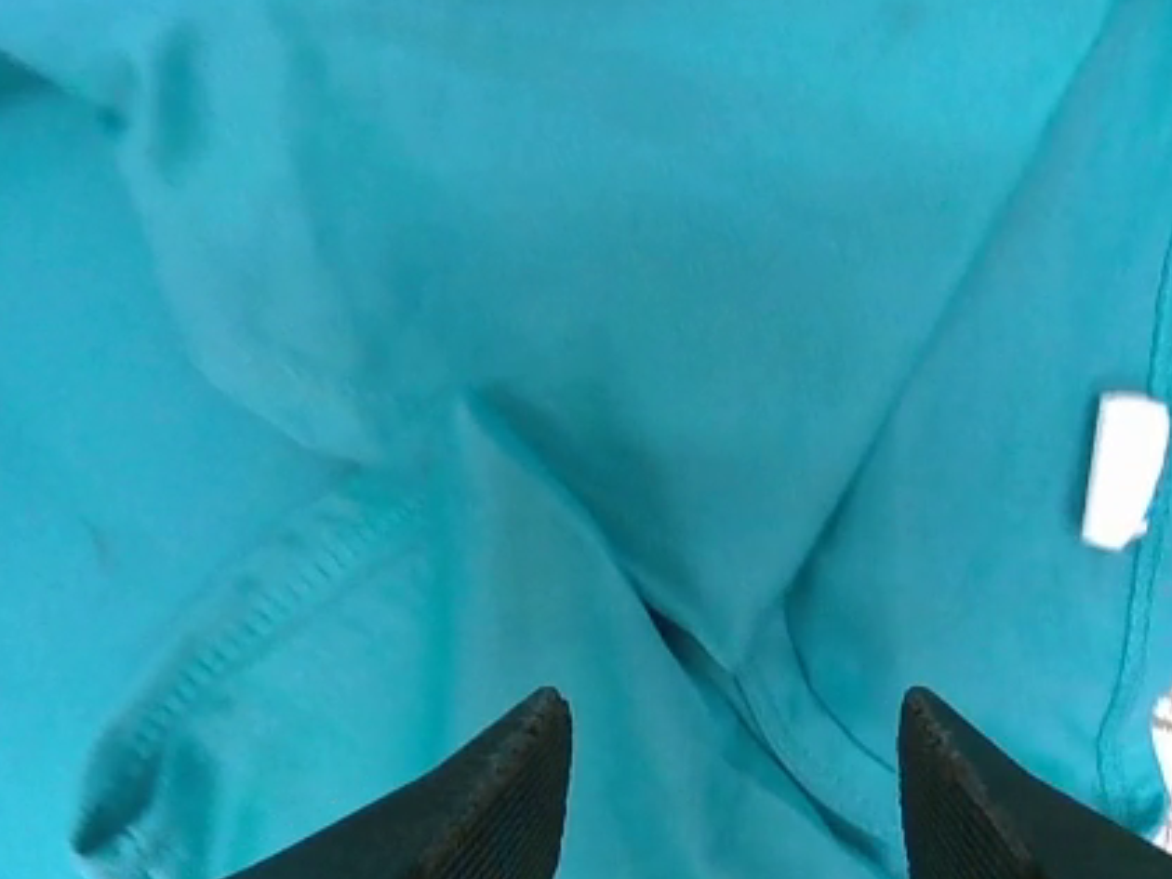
<question>How wide does the small white label measure?</question>
<answer>12 millimetres.</answer>
<question>Along the viewing direction, how far away is the teal cloth?</question>
<answer>194 millimetres.</answer>
<question>What size is the small white label along its longest edge?</question>
<answer>27 millimetres.</answer>
